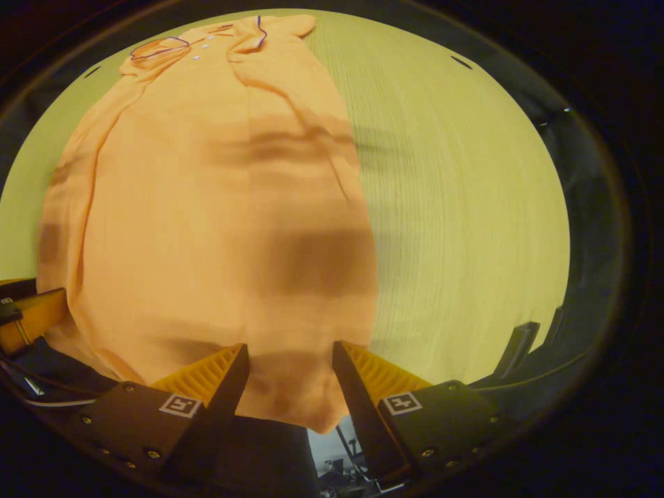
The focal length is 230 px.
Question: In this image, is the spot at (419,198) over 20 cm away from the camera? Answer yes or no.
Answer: no

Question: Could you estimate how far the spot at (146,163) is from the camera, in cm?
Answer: 10.2 cm

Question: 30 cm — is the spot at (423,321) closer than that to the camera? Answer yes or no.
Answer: yes

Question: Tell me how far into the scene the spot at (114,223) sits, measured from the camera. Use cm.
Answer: 9.8 cm

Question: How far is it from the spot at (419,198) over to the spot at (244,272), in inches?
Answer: 5.0 in

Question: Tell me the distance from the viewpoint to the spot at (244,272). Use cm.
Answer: 12.1 cm

